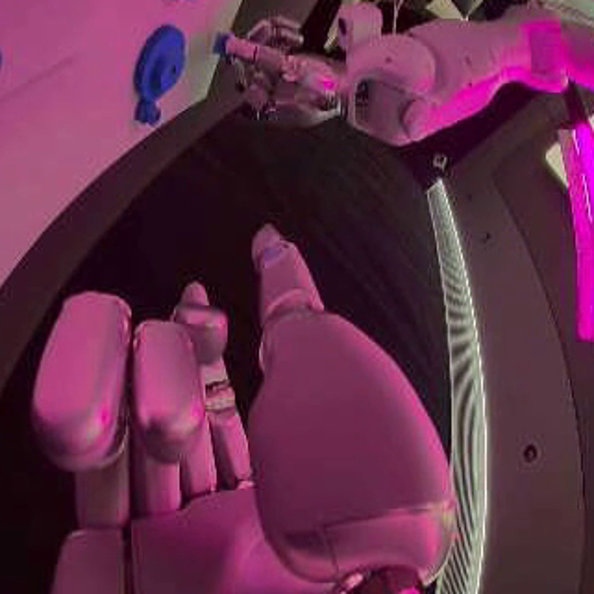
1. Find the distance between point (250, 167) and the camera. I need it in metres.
0.95 m
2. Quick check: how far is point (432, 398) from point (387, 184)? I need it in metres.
1.28 m
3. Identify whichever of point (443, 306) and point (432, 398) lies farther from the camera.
point (443, 306)
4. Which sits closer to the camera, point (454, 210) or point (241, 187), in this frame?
point (241, 187)
